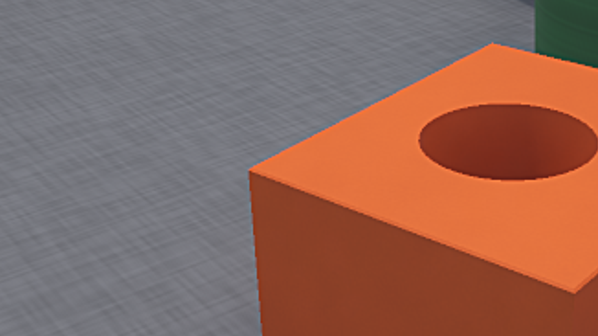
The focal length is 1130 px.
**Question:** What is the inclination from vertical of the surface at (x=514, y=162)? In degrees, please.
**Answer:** 0

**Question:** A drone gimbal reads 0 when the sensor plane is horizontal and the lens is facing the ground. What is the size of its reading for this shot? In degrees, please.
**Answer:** 63

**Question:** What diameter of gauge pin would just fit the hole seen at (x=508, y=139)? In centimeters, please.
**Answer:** 4

